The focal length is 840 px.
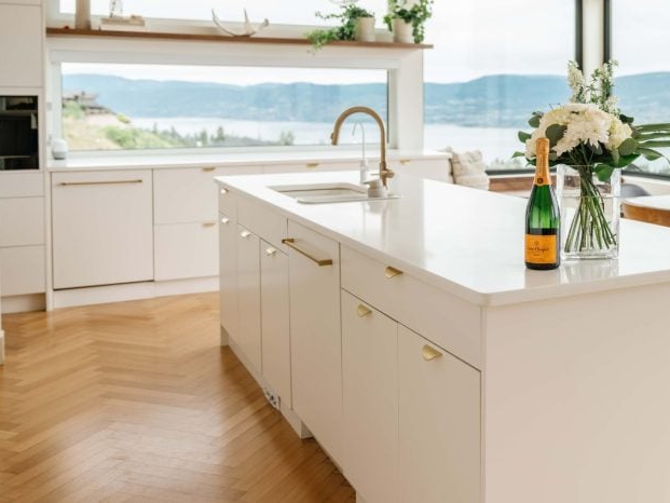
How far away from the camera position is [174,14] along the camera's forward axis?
20.8 ft

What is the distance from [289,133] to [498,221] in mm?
4390

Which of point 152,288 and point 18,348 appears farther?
point 152,288

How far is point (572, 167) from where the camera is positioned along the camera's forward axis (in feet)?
6.62

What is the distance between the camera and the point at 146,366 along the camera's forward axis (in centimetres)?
418

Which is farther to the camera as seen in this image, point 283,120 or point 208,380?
point 283,120

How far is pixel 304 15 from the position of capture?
6764mm

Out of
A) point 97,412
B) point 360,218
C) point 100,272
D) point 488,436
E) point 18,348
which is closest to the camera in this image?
point 488,436

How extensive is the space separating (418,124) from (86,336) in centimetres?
349

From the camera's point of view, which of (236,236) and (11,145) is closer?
(236,236)

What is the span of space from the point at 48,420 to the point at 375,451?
67.2 inches

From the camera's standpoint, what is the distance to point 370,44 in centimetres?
664

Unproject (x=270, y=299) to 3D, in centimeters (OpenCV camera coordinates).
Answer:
(-26, 20, 343)

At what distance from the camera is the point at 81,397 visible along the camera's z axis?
374 centimetres

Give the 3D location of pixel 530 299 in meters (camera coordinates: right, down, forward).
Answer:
(0.41, 0.10, 1.75)

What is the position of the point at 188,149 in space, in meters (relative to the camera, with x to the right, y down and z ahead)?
(-1.14, -0.79, 6.56)

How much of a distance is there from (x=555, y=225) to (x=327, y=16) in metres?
5.09

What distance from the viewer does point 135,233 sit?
5.61 meters

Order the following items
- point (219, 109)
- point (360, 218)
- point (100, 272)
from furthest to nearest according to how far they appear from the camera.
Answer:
point (219, 109)
point (100, 272)
point (360, 218)

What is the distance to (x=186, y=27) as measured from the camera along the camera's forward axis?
6.36 m

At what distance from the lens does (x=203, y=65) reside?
650 centimetres

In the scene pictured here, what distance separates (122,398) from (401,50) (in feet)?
14.0

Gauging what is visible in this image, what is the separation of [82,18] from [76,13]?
0.21 feet
